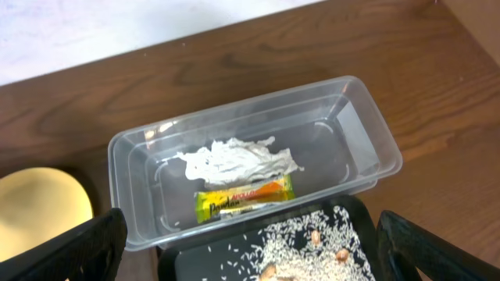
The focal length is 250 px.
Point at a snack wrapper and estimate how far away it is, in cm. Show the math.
Location: (271, 190)
Endpoints: (195, 208), (291, 183)
Apparent size = √((291 - 195)² + (208 - 183)²) = 99 px
Real size ≈ 13.3 cm
Distance = focal length × real size / apparent size = 250 × 13.3 / 99 = 33.6 cm
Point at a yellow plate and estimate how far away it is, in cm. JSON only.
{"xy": [45, 207], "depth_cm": 35.9}
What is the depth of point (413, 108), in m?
0.42
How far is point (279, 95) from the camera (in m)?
0.32
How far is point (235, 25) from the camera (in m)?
0.49
